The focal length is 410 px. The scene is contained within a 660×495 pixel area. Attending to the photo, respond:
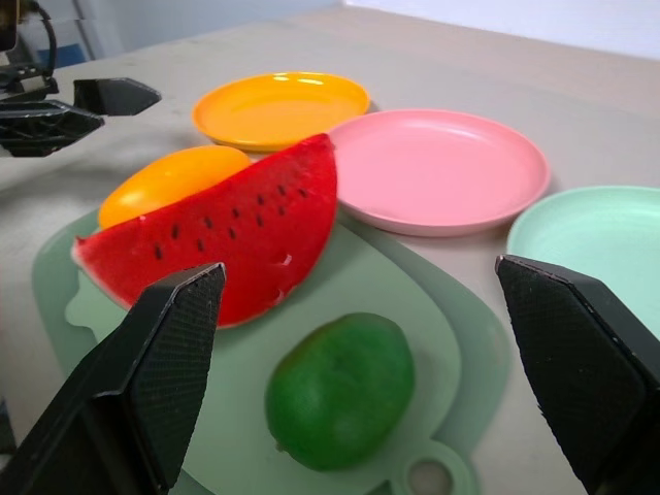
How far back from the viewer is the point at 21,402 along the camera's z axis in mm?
214

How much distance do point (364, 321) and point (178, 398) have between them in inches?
4.81

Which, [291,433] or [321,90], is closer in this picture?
[291,433]

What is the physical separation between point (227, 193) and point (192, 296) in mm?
151

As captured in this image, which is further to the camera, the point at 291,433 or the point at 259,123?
the point at 259,123

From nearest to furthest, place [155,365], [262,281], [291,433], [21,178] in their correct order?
1. [155,365]
2. [291,433]
3. [262,281]
4. [21,178]

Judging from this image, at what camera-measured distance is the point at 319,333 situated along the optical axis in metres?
0.184

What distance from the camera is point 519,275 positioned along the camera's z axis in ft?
0.301

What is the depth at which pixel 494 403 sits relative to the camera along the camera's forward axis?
19.2 centimetres

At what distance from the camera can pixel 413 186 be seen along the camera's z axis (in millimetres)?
334

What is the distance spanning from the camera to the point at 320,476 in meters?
0.171

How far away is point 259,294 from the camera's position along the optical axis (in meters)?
0.238

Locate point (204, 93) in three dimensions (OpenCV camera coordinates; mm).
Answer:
(-163, -210, 554)

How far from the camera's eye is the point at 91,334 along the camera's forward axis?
242mm

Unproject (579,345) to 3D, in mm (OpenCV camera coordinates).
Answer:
(44, 17, 70)

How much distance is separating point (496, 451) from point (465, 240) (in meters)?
0.148

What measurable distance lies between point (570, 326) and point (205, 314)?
0.072 m

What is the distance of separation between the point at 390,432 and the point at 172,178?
203mm

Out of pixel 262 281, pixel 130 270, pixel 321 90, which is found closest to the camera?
pixel 130 270

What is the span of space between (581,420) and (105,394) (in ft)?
0.251

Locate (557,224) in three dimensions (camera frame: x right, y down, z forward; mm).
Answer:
(164, -16, 284)

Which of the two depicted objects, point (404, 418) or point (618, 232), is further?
point (618, 232)

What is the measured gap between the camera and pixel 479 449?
176 millimetres
